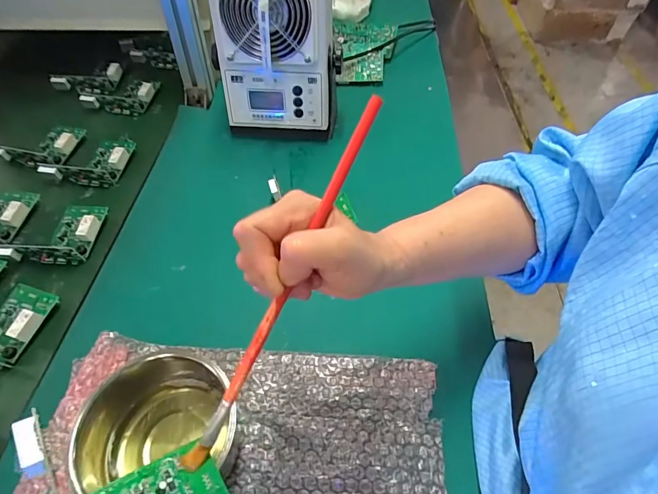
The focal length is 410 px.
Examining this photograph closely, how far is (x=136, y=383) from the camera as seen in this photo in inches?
13.49

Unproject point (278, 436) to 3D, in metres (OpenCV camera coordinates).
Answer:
(-0.045, 0.170, 0.368)

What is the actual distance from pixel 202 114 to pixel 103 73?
0.760 ft

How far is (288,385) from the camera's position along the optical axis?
1.303 feet

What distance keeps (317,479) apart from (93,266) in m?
0.356

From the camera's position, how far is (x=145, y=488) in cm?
23.3

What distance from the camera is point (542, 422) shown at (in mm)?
242

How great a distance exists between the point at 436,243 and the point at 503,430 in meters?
0.175

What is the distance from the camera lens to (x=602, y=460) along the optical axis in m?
0.190

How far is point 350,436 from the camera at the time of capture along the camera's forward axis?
36.5cm

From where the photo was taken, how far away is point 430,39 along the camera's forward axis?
2.805 feet

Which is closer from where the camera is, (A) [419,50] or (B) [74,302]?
(B) [74,302]

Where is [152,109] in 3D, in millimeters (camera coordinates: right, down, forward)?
(-304, -236, 703)

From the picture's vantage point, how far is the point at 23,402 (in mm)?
393

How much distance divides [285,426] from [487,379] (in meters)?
0.189

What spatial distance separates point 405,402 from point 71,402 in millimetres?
303

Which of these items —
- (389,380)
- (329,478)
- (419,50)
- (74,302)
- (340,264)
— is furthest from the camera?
(419,50)

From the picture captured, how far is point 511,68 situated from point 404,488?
242.3cm

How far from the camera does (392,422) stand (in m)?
0.373

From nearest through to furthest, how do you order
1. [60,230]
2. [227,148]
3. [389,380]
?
[389,380] < [60,230] < [227,148]

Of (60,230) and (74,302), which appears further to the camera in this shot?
(60,230)

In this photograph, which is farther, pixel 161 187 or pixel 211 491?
pixel 161 187

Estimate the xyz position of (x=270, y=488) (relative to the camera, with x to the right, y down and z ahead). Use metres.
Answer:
(-0.049, 0.202, 0.342)
